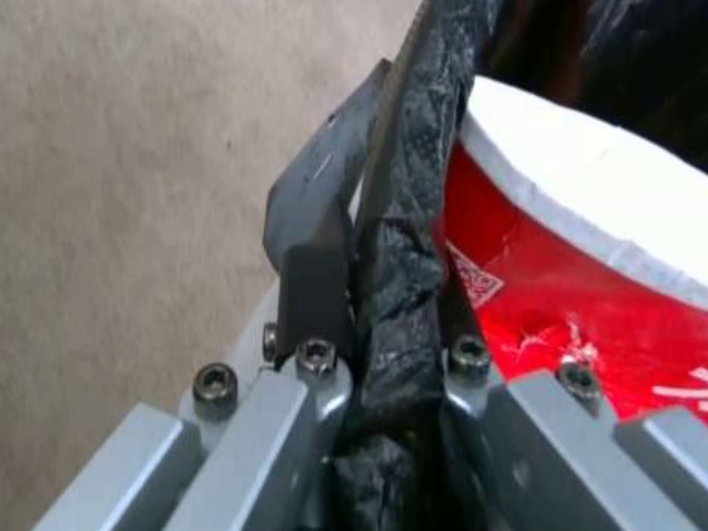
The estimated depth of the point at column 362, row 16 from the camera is 1.075 metres.
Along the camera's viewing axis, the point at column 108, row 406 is 0.459 metres out.
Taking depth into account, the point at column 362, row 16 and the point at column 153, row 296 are 0.735 metres apart.
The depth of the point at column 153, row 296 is 0.527 metres.
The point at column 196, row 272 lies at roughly 0.573 metres from the camera.
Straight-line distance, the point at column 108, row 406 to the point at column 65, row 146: 0.217 metres.
